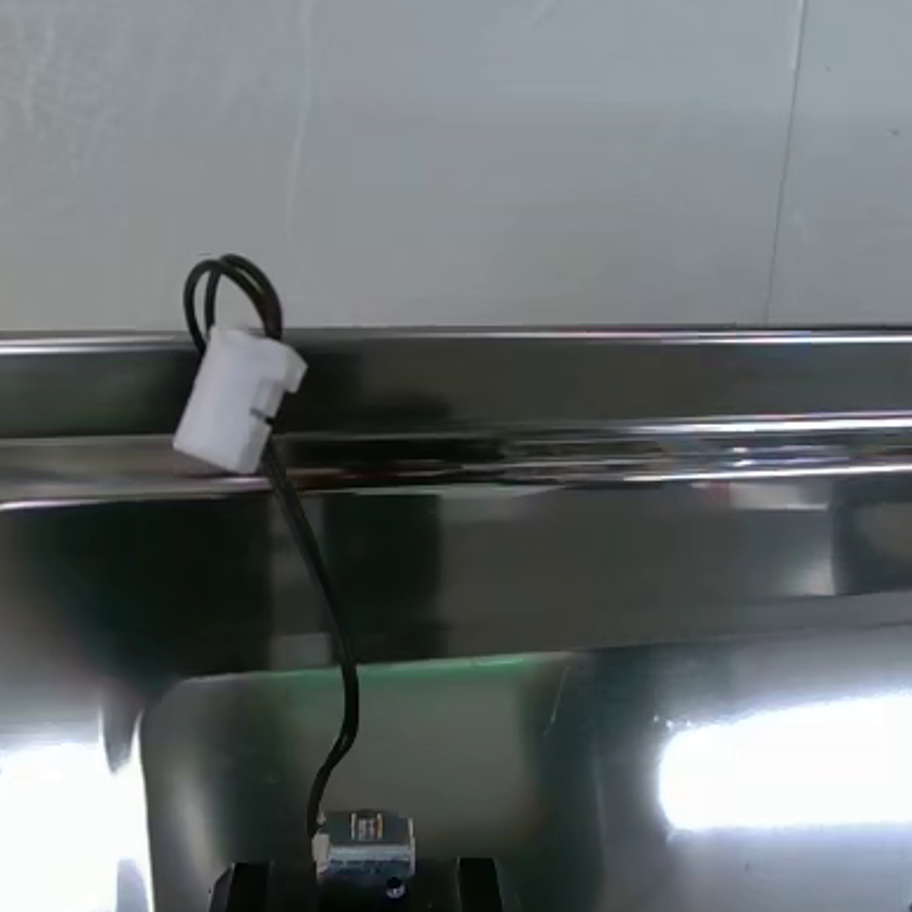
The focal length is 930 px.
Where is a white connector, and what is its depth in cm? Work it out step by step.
Location: (235, 395)
Opposite edges: (219, 465), (263, 336)
Size in pixels = √((263 − 219)² + (465 − 336)²) = 136 px
Physical size ≈ 1.5 cm
Depth = focal length × physical size ÷ size in pixels = 930 × 1.5 ÷ 136 = 10.3 cm
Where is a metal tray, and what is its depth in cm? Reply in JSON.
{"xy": [704, 676], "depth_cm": 16.2}
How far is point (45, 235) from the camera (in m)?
0.125
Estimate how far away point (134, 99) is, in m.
0.123
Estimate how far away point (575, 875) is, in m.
0.170
